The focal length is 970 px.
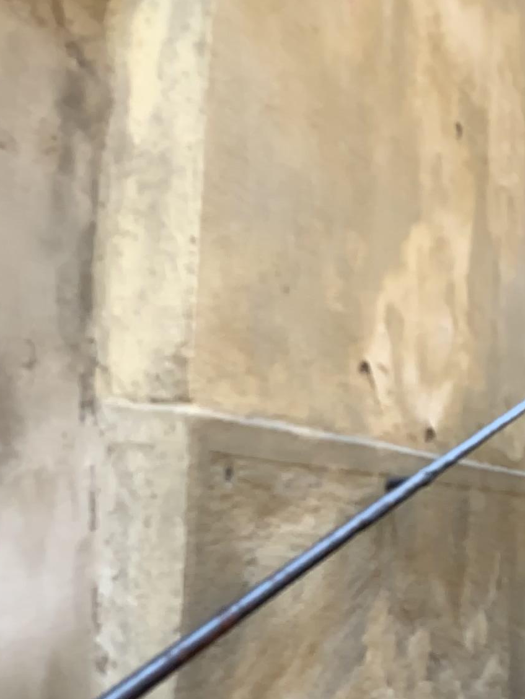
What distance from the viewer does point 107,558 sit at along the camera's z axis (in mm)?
1312

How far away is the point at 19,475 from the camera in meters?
1.24

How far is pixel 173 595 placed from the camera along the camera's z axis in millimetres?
1265

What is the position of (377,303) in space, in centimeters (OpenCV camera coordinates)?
(23, -9, 195)

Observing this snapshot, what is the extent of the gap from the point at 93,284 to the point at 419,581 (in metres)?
1.03

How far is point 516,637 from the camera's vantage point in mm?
2738

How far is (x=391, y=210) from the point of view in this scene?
80.5 inches

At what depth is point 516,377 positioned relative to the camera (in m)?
2.90

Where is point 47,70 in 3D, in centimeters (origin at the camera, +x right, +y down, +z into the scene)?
(-30, -39, 141)

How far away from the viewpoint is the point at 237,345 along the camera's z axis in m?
1.47

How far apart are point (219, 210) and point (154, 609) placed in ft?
1.91

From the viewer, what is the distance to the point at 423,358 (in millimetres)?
2171

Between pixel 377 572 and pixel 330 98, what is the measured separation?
89cm

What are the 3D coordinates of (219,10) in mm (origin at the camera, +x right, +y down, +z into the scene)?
(-63, -501, 1490)

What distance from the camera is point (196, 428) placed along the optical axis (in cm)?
132

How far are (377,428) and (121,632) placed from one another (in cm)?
79
